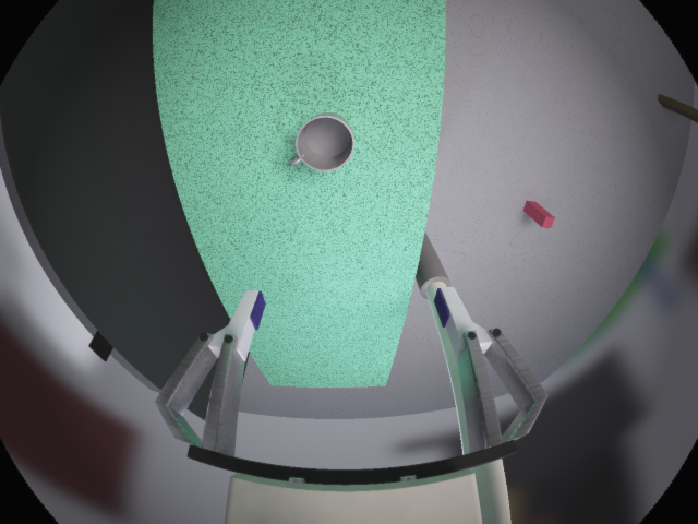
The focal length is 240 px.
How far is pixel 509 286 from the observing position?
1731 millimetres

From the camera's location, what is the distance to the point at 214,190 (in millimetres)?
464

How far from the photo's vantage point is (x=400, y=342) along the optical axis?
2125mm

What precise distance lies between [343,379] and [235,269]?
2.360ft

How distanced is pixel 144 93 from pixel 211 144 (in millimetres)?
368

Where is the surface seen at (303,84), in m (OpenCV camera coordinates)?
(-0.080, -0.315, 0.347)

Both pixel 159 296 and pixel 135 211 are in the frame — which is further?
pixel 159 296

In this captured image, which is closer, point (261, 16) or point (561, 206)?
point (261, 16)

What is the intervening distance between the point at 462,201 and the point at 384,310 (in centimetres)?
92.4

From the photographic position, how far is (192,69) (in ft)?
0.965

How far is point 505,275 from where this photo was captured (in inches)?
64.92

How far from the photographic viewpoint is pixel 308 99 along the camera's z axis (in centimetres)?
36.6

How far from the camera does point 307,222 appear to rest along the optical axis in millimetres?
526

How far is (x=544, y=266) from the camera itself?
1610 mm

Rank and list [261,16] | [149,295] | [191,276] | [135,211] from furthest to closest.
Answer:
[191,276] > [149,295] > [135,211] > [261,16]

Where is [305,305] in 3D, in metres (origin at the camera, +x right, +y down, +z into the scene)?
(-0.126, 0.126, 0.694)

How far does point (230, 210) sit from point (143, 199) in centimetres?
30.2
